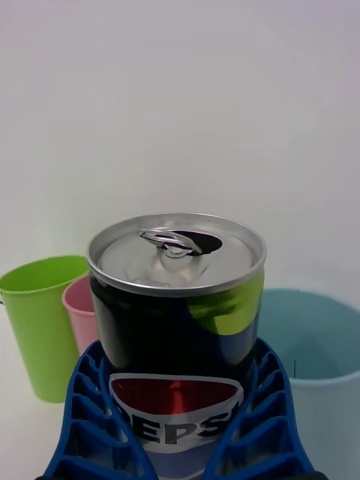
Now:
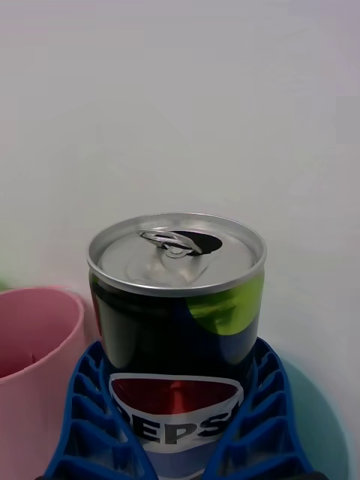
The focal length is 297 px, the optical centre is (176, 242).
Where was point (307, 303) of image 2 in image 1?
[347, 256]
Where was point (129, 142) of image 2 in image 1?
[216, 152]
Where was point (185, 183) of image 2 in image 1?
[256, 177]
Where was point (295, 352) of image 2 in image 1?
[340, 297]
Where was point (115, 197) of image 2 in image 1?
[204, 190]
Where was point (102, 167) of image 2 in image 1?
[195, 170]
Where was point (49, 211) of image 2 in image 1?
[151, 205]
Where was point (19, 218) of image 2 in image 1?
[127, 212]
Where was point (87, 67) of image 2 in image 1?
[188, 105]
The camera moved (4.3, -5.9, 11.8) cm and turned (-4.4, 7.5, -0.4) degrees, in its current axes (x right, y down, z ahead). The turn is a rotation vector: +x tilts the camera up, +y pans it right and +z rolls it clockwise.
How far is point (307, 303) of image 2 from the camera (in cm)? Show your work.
Same point in image 1: (347, 256)
Lens distortion: small
Corrected for the turn = (347, 256) rotated by (4.4, -7.5, 0.4) degrees = (298, 234)
Parallax in y = 234 - 303 = -69 px
Pixels from centre = 234 - 242 = -8 px
Depth = (focal length × move down - pixels from centre × move ahead) / parallax = (297 × (-5.9) - (-8) × 11.8) / (-69) = (-1752.3 - (-94.4)) / (-69) = -1657.9 / (-69) = 24.0 cm
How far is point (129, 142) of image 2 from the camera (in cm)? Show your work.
Same point in image 1: (216, 152)
Lens distortion: small
Corrected for the turn = (216, 152) rotated by (4.4, -7.5, 0.4) degrees = (178, 128)
Parallax in x = 178 - 129 = 49 px
Pixels from centre = 178 - 176 = 2 px
Depth = (focal length × move right - pixels from centre × move ahead) / parallax = (297 × 4.3 - 2 × 11.8) / 49 = (1277.1 - 23.6) / 49 = 1253.5 / 49 = 25.6 cm
